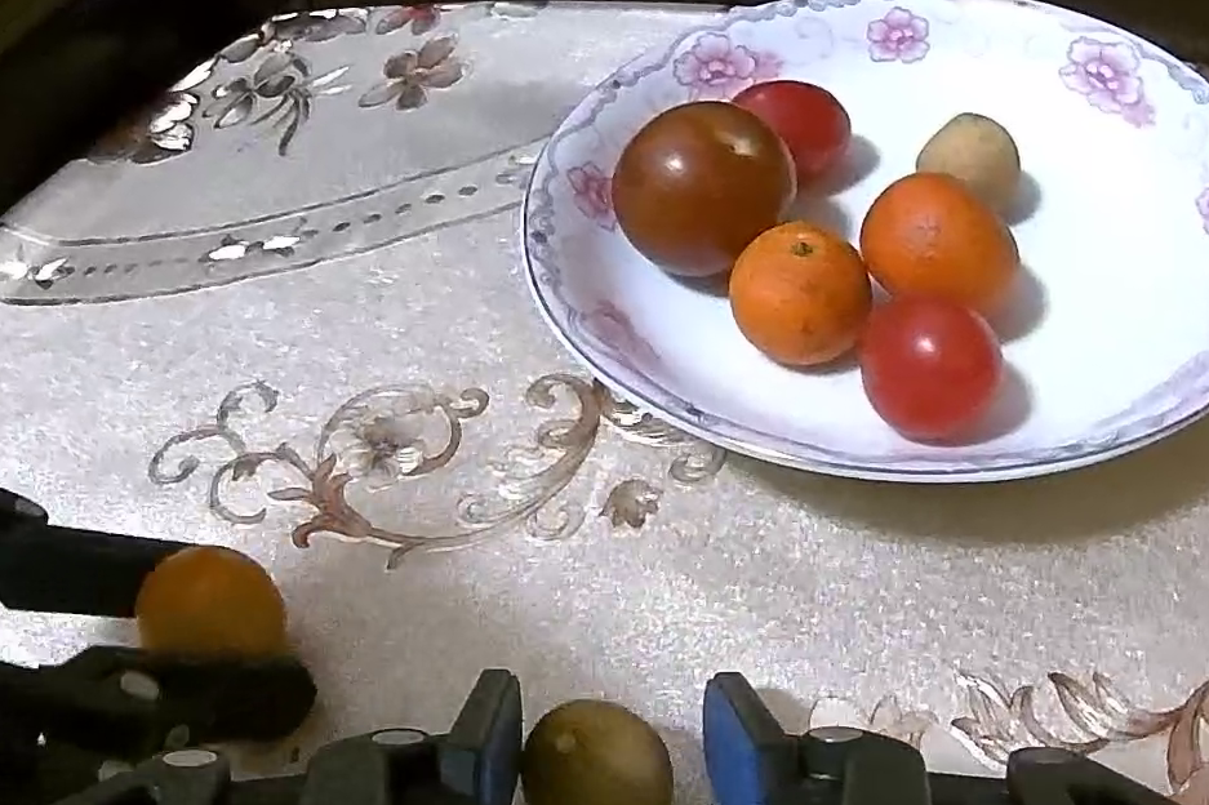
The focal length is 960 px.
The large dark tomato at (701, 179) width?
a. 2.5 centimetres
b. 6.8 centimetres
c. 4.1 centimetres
c
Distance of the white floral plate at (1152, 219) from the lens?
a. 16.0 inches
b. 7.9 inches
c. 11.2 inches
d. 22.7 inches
b
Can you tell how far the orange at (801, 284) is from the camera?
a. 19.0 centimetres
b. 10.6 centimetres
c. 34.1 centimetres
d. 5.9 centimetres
a
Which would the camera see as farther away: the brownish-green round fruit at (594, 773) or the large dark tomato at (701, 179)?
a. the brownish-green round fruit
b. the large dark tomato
b
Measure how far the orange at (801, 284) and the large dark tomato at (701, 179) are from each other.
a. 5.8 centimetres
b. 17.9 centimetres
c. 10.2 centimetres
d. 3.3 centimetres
d
